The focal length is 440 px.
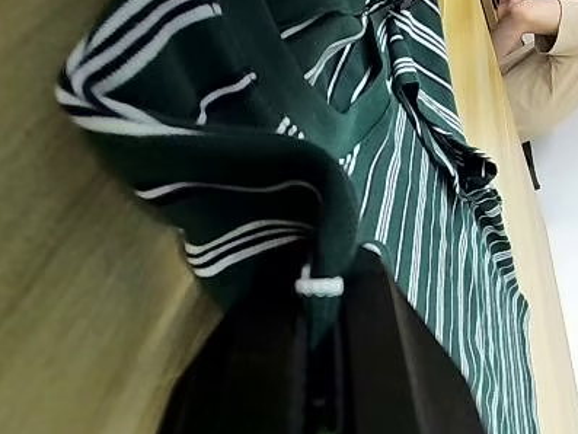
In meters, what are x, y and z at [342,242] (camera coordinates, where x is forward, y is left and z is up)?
(0.079, -0.010, -0.005)

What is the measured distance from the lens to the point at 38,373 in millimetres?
87

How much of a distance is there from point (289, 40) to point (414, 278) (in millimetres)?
126

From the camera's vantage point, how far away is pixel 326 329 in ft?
0.240

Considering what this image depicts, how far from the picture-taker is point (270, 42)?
138mm

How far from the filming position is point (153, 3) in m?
0.107

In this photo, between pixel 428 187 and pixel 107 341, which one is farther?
pixel 428 187

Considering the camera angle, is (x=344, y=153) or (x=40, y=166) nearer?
(x=40, y=166)

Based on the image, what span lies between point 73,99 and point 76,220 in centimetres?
2.6

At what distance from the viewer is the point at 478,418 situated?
6.0cm

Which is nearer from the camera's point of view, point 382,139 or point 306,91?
point 306,91

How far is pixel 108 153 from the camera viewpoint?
0.100 metres

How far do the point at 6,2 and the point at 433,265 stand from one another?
0.212m

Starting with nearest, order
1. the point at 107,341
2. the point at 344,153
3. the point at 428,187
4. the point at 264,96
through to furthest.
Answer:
the point at 107,341
the point at 264,96
the point at 344,153
the point at 428,187

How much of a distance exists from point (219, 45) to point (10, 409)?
0.302ft

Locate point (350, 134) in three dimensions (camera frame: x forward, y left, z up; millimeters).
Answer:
(193, -27, 36)

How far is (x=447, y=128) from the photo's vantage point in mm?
305

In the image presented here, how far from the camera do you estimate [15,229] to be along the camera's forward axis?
88 mm

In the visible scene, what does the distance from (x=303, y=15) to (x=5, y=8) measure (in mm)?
107

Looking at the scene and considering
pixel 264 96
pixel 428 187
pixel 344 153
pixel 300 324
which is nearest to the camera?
pixel 300 324

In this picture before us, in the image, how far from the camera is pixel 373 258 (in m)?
0.078

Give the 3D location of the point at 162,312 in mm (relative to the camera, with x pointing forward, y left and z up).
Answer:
(108, 30, -23)

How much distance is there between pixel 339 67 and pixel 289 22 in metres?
0.041
